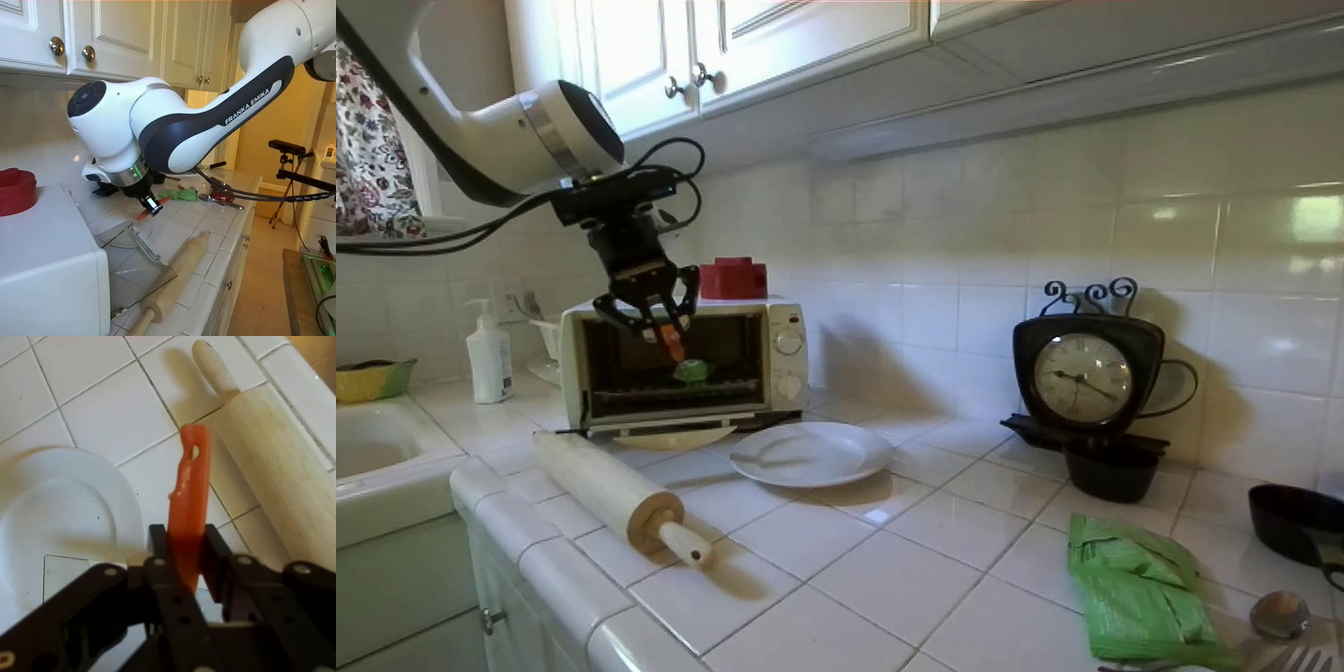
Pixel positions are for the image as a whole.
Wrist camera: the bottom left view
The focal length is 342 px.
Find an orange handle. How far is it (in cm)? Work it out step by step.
Position in the image: (191, 469)
Endpoints: (169, 506), (207, 509)
Size in pixels = sqrt((207 - 169)^2 + (509 - 506)^2) = 38 px
True size: about 1.7 cm
Distance = focal length * true size / size in pixels = 342 * 1.7 / 38 = 15.3 cm
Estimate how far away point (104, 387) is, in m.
0.413
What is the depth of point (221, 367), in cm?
33.1
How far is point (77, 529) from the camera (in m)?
0.367
